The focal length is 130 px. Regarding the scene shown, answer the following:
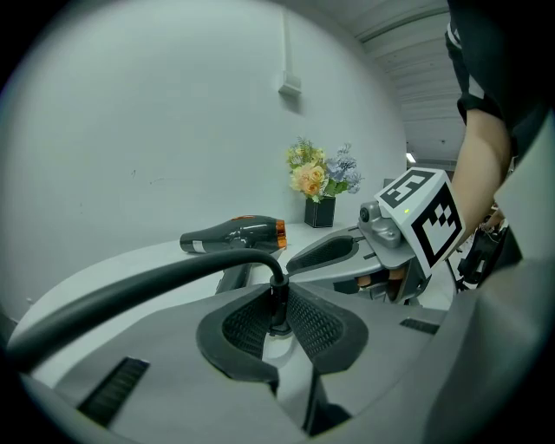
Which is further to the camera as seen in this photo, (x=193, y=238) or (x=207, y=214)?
(x=207, y=214)

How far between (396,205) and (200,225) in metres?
0.489

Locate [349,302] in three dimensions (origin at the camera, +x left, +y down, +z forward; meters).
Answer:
(-0.044, 0.050, 0.069)

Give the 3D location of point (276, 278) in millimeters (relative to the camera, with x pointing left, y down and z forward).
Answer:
(2, 45, 97)

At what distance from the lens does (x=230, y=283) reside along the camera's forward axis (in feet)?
0.492

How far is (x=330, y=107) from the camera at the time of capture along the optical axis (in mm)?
543

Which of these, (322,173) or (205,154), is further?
(205,154)

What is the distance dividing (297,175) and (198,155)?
12.94 inches

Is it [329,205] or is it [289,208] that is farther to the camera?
[289,208]

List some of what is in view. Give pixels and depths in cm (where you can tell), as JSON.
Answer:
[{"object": "black plug", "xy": [276, 309], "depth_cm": 10.2}, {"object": "black square vase", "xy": [320, 211], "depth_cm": 49.2}, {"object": "black cord", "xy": [147, 290]}]

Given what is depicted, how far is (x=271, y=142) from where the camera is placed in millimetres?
456

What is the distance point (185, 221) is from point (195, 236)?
17.0 cm

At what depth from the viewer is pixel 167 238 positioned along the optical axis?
0.363 m

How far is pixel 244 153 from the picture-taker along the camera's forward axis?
422 mm

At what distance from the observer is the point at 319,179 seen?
31.3cm

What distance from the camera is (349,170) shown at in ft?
1.192

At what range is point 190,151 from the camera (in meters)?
0.340

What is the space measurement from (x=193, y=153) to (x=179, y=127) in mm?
105
